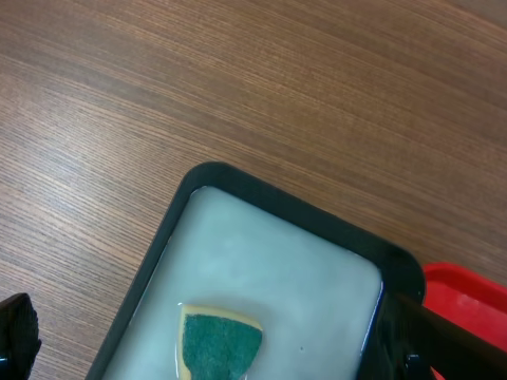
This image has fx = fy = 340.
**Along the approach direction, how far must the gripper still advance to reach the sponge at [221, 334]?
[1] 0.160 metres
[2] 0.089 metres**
2

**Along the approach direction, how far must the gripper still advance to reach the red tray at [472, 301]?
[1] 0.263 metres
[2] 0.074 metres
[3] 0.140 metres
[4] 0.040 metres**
3

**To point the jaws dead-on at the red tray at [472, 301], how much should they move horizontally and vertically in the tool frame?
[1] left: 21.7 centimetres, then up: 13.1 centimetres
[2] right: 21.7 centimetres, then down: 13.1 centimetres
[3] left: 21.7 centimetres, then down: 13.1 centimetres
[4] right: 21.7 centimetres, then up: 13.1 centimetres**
2

